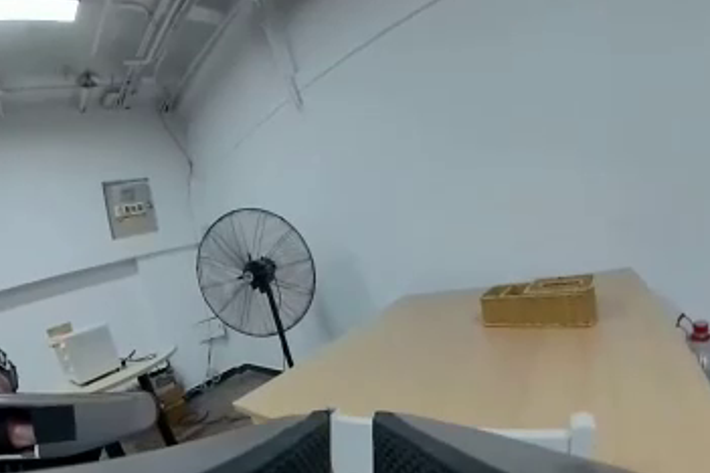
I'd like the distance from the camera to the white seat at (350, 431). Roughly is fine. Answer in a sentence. The white seat at (350, 431) sits about 0.5 metres away.
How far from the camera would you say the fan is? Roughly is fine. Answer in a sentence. Its depth is about 2.0 metres.
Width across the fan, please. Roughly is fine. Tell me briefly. Something like 0.8 metres.
